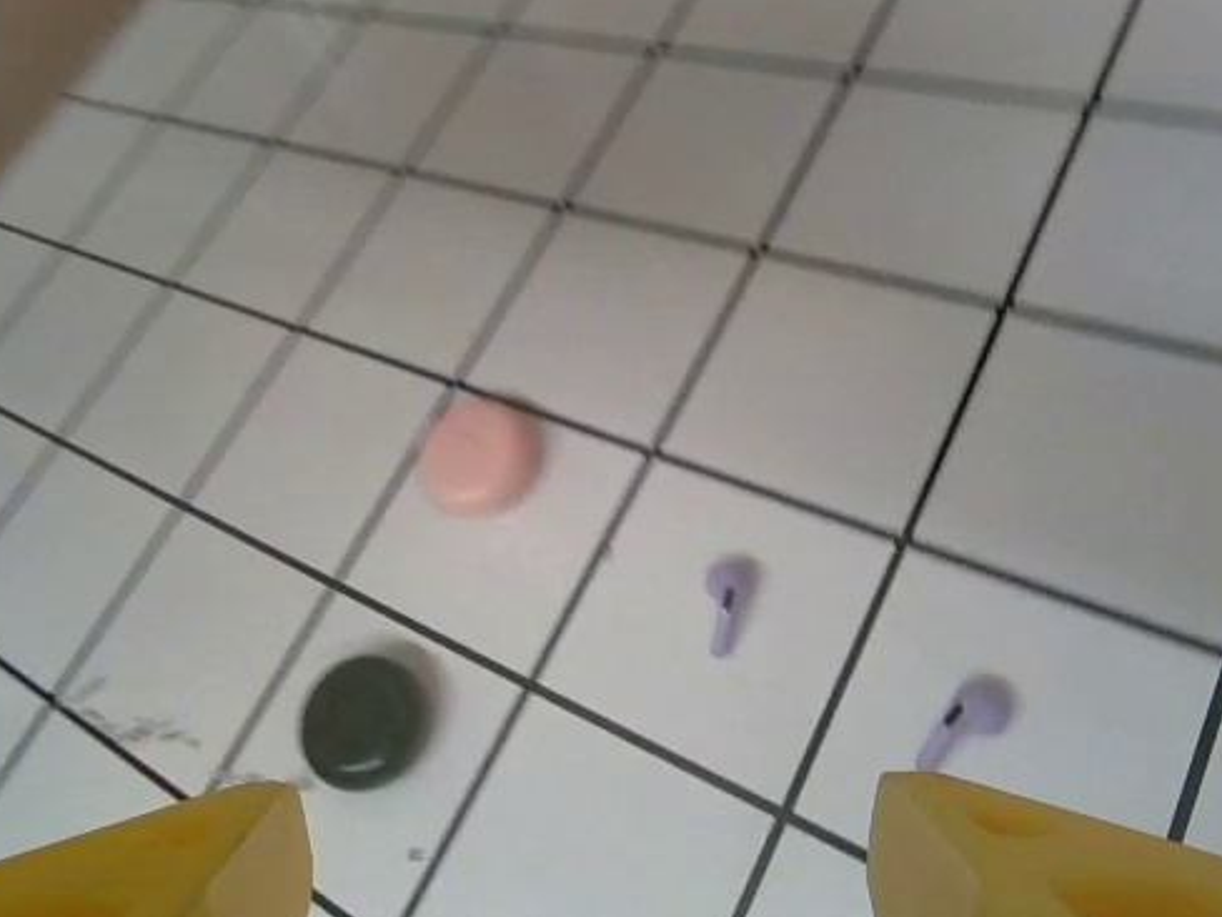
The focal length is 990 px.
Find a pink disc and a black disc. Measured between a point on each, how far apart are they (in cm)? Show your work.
Pink disc: at (479, 454), depth ≈ 39.0 cm
Black disc: at (366, 717), depth ≈ 35.8 cm
Gap in the image plane ≈ 10.3 cm
Depth gap = 39.0 - 35.8 = 3.2 cm
Distance = √(gap in the image plane² + depth gap²) = √(10.3² + 3.2²) = 10.8 cm
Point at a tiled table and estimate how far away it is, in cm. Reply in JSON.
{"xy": [967, 429], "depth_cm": 34.9}
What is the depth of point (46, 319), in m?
0.552
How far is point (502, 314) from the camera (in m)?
0.443
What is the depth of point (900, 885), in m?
0.085
